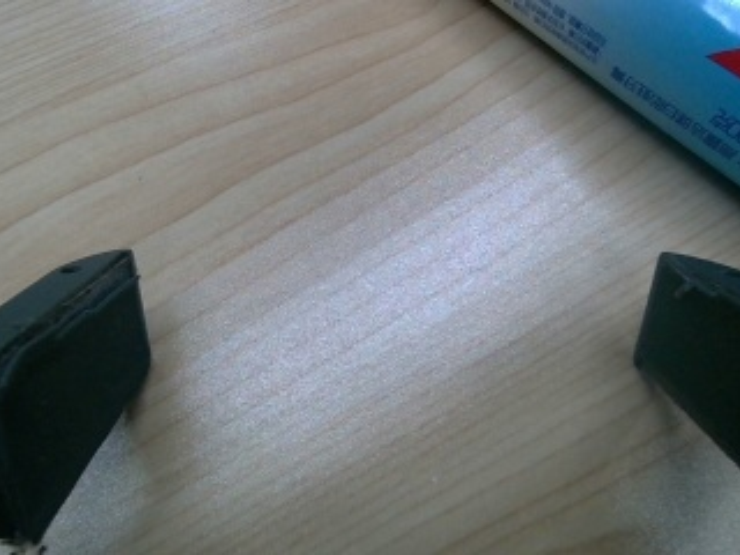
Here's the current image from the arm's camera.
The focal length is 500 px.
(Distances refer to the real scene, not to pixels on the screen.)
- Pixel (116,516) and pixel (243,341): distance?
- 1.5 in
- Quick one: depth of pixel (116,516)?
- 3.4 in
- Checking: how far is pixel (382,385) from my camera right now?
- 3.8 in
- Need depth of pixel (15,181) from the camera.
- 4.4 in
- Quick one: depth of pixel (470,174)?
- 4.6 in
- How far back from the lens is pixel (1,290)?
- 4.0 in
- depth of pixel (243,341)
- 3.9 in
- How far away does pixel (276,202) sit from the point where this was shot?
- 4.4 in
